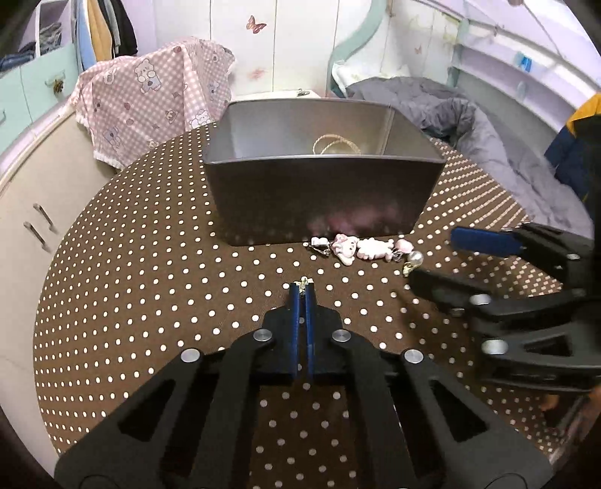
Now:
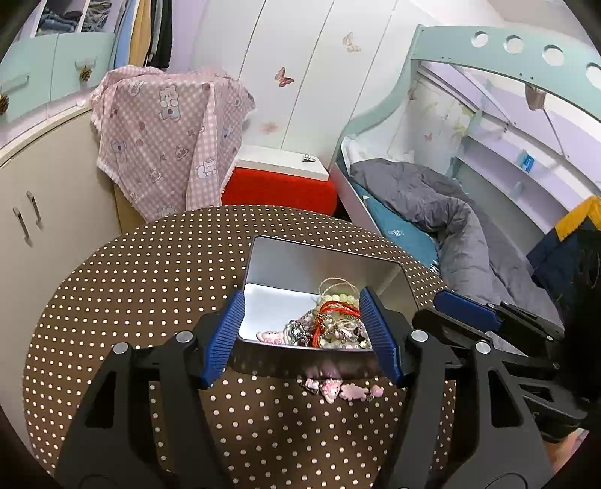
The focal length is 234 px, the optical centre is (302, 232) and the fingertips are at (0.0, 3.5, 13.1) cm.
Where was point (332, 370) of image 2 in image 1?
[343, 223]
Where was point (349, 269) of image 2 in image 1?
[340, 122]
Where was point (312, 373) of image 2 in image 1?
[318, 229]
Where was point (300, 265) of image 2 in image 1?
[285, 126]
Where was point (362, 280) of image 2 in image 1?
[359, 133]
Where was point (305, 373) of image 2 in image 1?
[310, 230]
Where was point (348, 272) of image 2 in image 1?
[340, 126]
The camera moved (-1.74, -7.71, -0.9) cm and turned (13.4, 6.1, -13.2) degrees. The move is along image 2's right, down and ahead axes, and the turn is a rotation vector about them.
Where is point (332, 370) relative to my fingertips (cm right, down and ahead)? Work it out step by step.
Same point in image 1: (343, 223)
Lens distortion: too large to triangulate
Depth by eye ~ 14.9 cm
Right of the camera ~ 2.3 cm
Down from the camera ~ 10.1 cm
From the fingertips = (right, down, depth) - fingertips = (2.3, 10.1, 14.9) - (0.0, 3.5, 13.1) = (2.3, 6.6, 1.8) cm
Between the fingers? no
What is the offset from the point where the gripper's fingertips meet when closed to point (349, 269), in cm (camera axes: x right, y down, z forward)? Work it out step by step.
Same point in image 1: (340, 122)
Lens distortion: too large to triangulate
Depth by eye ~ 21.0 cm
Right of the camera ~ 4.4 cm
Down from the camera ~ 3.4 cm
From the fingertips = (right, down, depth) - fingertips = (4.4, 3.4, 21.0) - (0.0, 3.5, 13.1) = (4.4, -0.1, 7.9) cm
Between the fingers? no
